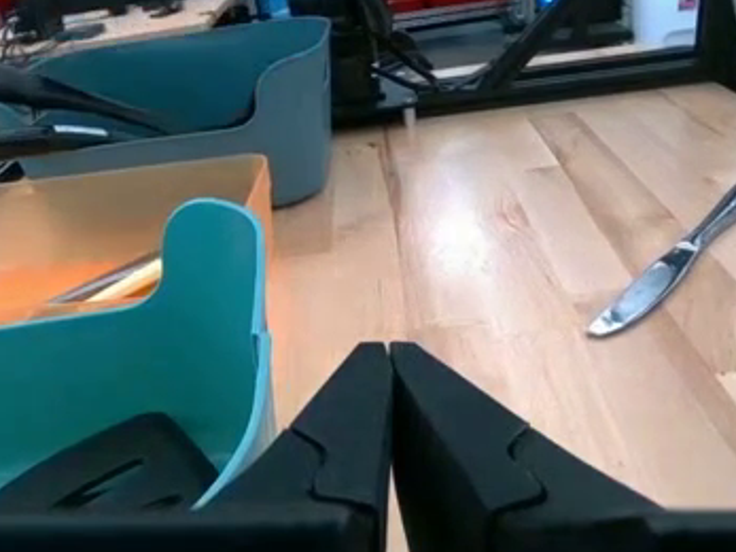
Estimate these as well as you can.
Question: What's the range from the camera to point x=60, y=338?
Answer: 29.5 centimetres

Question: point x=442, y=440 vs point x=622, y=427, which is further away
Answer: Point x=622, y=427

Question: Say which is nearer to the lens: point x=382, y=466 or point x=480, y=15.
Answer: Point x=382, y=466

